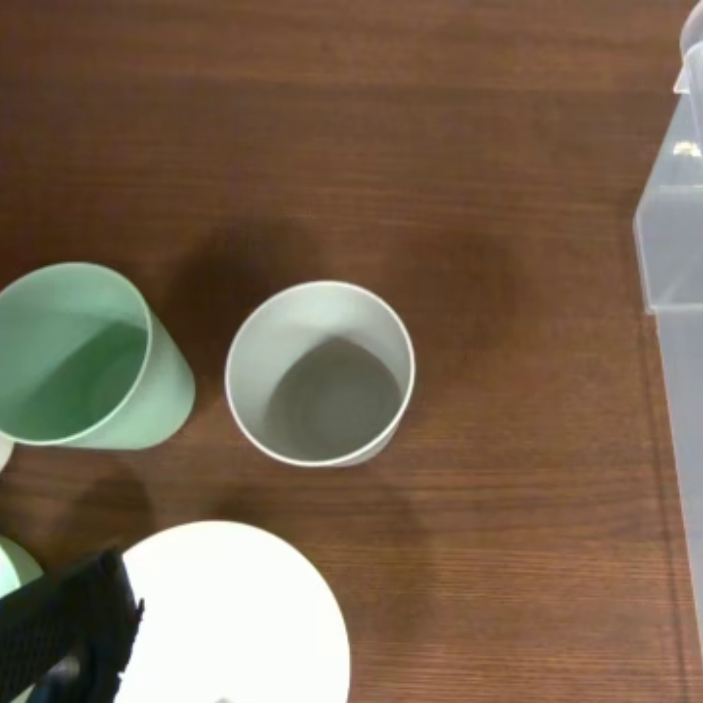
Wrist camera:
Is it untrue that the white cup at pixel (321, 358) is not right of the green cup at pixel (79, 379)?
yes
In a left-right mirrored copy of this photo, which side shows the green cup at pixel (79, 379), left or right?
right
